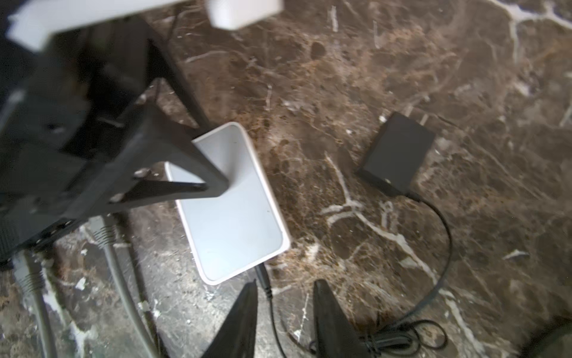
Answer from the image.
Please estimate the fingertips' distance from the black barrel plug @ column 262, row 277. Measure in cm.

Roughly 7.5 cm

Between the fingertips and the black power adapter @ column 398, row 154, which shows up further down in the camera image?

The fingertips

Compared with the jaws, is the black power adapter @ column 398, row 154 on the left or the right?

Right

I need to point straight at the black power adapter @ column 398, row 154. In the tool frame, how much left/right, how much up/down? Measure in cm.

8.3 cm right, 3.6 cm up

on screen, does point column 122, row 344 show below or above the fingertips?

Below

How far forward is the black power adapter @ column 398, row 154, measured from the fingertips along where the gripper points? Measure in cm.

Roughly 7.4 cm

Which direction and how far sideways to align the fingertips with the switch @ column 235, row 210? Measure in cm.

3.6 cm left

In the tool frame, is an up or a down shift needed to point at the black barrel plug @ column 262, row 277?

Down

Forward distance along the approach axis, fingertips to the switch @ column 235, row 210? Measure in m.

Roughly 0.063 m

